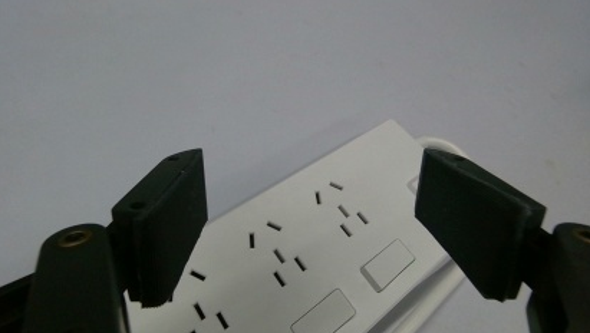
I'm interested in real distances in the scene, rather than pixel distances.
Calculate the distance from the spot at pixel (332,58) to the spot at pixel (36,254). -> 24.9 cm.
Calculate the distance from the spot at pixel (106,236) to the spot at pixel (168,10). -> 27.3 cm.
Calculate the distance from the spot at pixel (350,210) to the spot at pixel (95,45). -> 23.9 cm.
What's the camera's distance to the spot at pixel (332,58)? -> 27.5 cm.
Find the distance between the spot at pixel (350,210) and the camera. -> 17.3 cm.
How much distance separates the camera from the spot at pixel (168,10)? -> 28.1 cm.
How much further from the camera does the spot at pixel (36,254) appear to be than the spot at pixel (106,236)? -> 9.5 cm.
